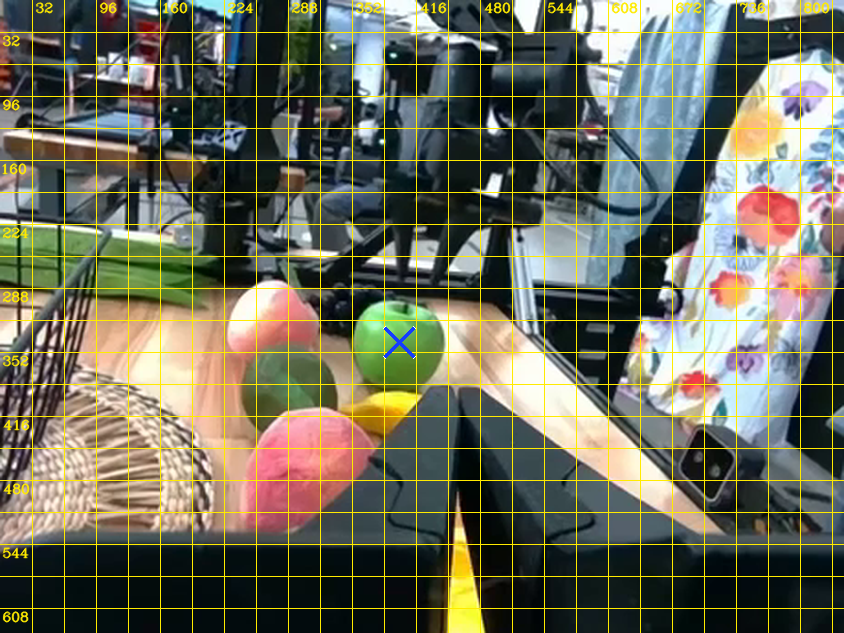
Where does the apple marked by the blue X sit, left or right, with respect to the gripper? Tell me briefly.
Looks like left.
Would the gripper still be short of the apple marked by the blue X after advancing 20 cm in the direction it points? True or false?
true
